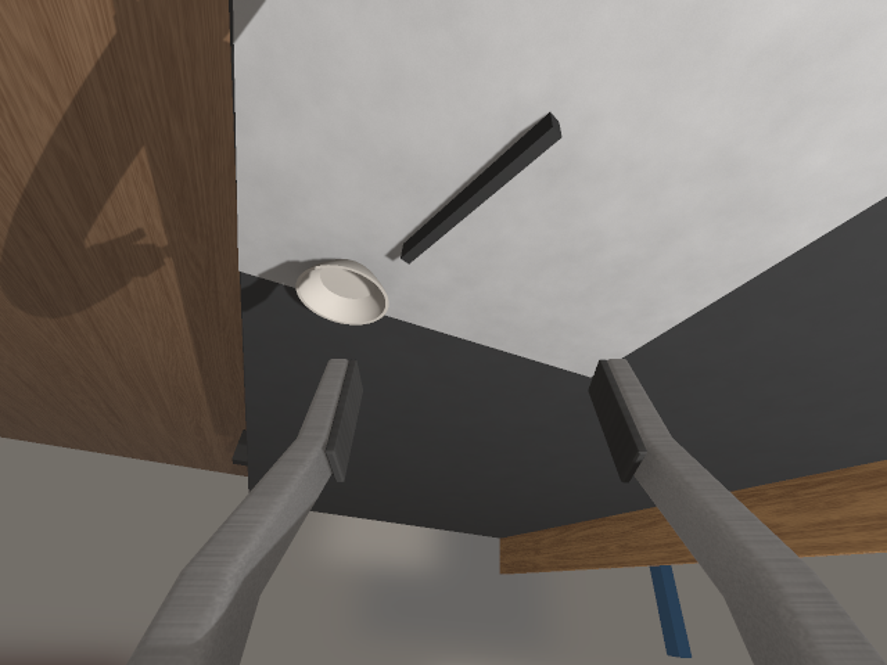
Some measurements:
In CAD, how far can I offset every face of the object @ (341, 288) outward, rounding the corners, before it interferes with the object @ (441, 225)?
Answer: 3 centimetres
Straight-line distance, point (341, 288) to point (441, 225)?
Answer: 15 centimetres
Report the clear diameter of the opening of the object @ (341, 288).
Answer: 8 centimetres
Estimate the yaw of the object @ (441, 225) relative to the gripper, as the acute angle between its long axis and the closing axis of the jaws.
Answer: 48°
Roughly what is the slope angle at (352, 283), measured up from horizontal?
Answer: 0°
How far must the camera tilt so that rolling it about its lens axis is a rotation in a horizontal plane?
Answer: 55°
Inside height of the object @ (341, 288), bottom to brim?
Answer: 2 centimetres
